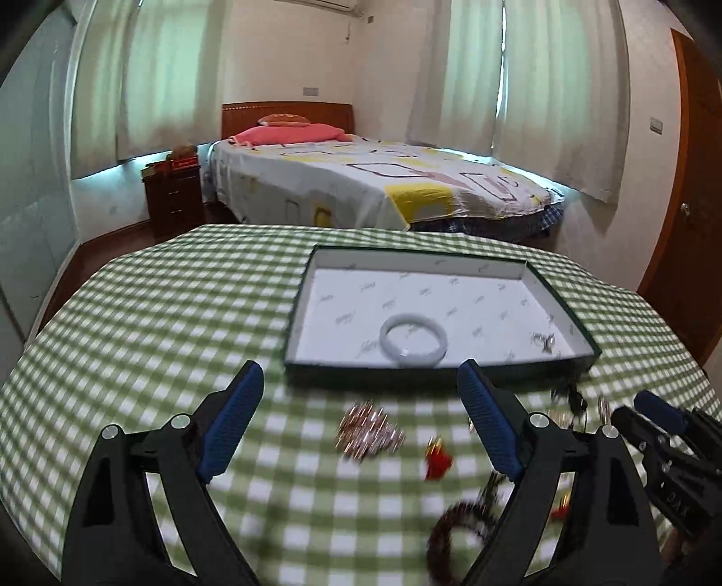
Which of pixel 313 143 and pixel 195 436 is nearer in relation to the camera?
pixel 195 436

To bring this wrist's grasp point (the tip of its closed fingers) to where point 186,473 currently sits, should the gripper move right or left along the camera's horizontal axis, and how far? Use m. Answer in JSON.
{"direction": "left", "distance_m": 0.043}

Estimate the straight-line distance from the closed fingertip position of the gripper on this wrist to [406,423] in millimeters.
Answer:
104

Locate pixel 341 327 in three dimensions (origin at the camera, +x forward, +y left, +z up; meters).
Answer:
(0.289, 0.021, -0.037)

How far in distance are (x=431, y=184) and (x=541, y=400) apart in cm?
57.9

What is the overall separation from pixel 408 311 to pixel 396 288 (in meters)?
0.049

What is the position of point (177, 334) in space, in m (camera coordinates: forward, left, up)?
(0.256, 0.202, -0.047)

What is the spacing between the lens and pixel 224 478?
143 mm

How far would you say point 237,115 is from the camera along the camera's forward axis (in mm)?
1849

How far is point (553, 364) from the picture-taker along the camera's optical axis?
0.213m

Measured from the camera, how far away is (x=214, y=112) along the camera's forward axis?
1.654 m

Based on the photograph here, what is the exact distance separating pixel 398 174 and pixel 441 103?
4.908 feet

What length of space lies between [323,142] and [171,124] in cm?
127.8

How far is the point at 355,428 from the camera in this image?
7.25 inches

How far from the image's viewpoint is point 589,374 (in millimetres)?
235

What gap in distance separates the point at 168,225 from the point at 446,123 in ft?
7.171

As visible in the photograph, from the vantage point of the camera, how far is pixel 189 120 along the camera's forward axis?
5.213 feet

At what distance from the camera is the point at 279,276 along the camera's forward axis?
367 mm

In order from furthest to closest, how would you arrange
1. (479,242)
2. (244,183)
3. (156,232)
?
1. (156,232)
2. (244,183)
3. (479,242)

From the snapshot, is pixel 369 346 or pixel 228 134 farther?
pixel 228 134

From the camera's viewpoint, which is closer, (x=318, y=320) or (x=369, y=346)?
(x=369, y=346)

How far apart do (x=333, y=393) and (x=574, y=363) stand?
0.240 m

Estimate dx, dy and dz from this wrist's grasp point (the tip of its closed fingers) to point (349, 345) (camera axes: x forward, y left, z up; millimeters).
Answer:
(136, 12, -18)

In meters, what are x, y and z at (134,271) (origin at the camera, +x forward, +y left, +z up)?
(0.356, 0.385, 0.033)

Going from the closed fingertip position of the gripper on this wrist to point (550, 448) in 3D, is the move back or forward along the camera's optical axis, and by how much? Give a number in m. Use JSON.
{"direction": "back", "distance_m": 0.076}

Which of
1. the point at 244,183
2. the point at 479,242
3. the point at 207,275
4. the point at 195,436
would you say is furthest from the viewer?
the point at 244,183

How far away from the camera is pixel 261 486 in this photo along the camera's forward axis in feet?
0.477
